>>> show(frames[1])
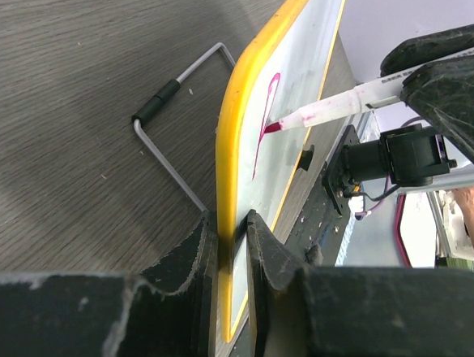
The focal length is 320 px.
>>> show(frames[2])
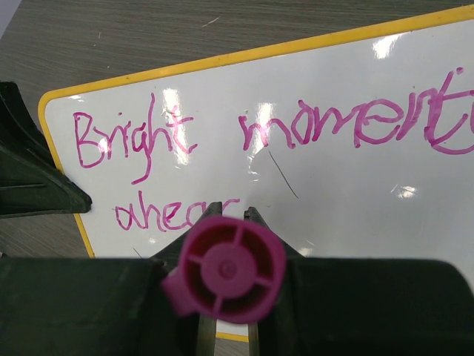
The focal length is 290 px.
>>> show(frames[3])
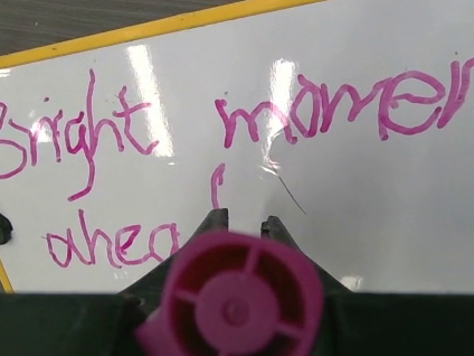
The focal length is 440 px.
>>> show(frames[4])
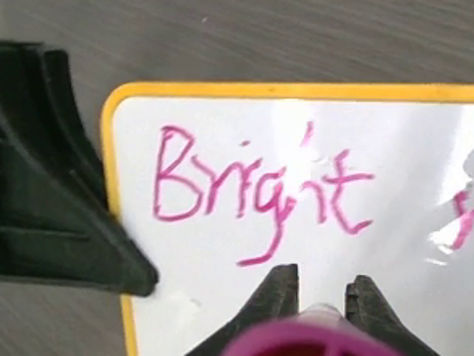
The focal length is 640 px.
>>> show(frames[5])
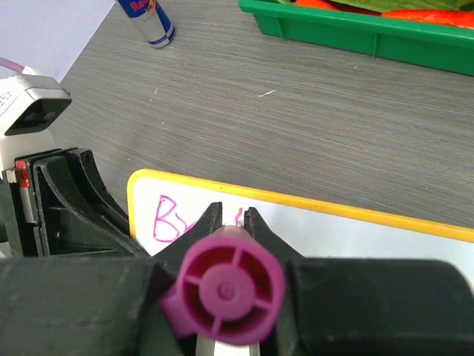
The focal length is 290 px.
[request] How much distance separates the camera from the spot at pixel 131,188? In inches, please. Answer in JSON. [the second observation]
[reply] {"result_in": 8}
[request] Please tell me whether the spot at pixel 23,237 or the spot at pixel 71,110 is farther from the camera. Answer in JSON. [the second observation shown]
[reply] {"result": "spot at pixel 23,237"}
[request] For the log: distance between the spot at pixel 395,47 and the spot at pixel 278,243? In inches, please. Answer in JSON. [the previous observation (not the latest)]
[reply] {"result_in": 8}
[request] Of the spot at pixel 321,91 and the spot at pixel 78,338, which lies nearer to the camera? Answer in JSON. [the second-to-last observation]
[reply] {"result": "spot at pixel 321,91"}
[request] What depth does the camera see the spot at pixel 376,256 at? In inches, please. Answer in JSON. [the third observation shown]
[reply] {"result_in": 7}
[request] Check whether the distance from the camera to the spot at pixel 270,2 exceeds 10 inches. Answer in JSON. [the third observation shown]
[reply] {"result": false}
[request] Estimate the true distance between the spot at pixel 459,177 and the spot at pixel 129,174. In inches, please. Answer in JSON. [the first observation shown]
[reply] {"result_in": 30}
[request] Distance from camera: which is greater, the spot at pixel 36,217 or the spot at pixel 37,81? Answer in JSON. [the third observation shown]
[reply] {"result": "spot at pixel 36,217"}
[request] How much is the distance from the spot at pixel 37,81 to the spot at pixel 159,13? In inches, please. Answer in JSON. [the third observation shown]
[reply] {"result_in": 7}
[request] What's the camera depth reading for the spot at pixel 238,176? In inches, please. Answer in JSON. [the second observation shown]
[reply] {"result_in": 7}
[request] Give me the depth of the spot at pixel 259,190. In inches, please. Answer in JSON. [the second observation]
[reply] {"result_in": 7}
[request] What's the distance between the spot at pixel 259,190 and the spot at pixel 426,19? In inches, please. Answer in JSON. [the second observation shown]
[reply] {"result_in": 5}
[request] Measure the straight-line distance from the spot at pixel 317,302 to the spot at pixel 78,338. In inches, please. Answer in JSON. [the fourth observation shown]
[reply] {"result_in": 9}
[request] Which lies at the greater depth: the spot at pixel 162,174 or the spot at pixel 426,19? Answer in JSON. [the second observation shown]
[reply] {"result": "spot at pixel 162,174"}
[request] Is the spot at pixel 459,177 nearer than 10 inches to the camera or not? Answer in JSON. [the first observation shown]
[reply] {"result": false}
